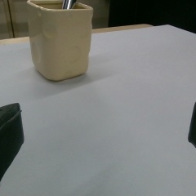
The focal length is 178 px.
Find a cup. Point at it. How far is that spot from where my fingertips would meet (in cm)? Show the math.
Where the fingertips would meet: at (103, 109), depth ≈ 11.4 cm
Cup: at (60, 38), depth ≈ 24.6 cm
Ahead = object depth - fingertip depth = 24.6 - 11.4 = 13.2 cm
Right of the fingertips ≈ -4.8 cm
Down from the fingertips ≈ -9.0 cm
Total distance = sqrt(ahead^2 + right^2 + down^2) = sqrt(13.2^2 + (-4.8)^2 + (-9.0)^2) = 16.7 cm
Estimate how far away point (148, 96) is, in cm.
28.1
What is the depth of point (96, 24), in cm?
187.5
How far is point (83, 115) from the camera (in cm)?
23.3
